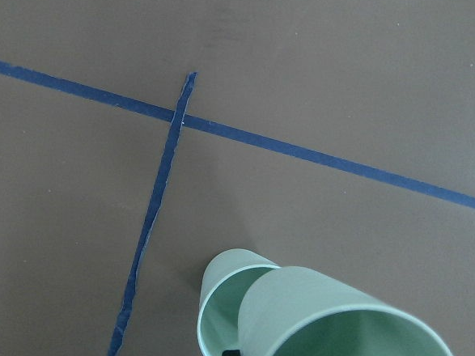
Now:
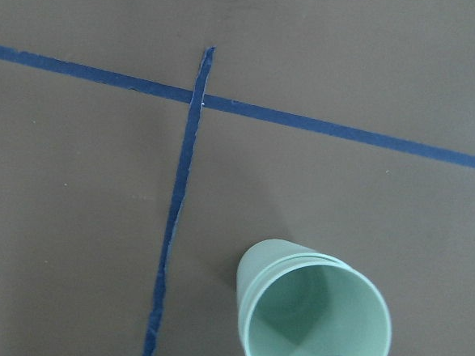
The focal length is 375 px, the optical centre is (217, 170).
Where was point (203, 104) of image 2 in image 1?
[183, 124]
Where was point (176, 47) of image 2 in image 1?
[161, 70]
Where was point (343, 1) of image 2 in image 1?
[313, 38]
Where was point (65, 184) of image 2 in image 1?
[50, 190]
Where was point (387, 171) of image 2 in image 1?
[345, 192]
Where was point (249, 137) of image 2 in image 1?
[223, 156]
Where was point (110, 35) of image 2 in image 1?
[100, 55]
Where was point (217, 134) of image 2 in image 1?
[194, 151]
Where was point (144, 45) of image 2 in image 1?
[131, 67]
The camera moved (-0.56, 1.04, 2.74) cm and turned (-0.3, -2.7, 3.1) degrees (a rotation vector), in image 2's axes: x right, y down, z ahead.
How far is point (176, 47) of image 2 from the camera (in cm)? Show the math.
Same point in image 1: (161, 70)
Lens distortion: small
Without the rotation = (161, 70) rotated by (0.3, 2.7, -3.1) degrees = (174, 71)
Shift in y = 71 − 47 = 24 px
Pixels from centre = 71 − 170 = -99 px
Depth = (focal length × move down − pixels from centre × move ahead) ÷ shift = (375 × 1.04 − (-99) × 2.74) ÷ 24 = (390 − (-271.26)) ÷ 24 = 661.26 ÷ 24 = 27.6 cm
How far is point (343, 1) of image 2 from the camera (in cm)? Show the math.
Same point in image 1: (313, 38)
Lens distortion: small
Without the rotation = (313, 38) rotated by (0.3, 2.7, -3.1) degrees = (325, 29)
Shift in y = 29 − 1 = 28 px
Pixels from centre = 29 − 170 = -141 px
Depth = (focal length × move down − pixels from centre × move ahead) ÷ shift = (375 × 1.04 − (-141) × 2.74) ÷ 28 = (390 − (-386.34)) ÷ 28 = 776.34 ÷ 28 = 27.7 cm
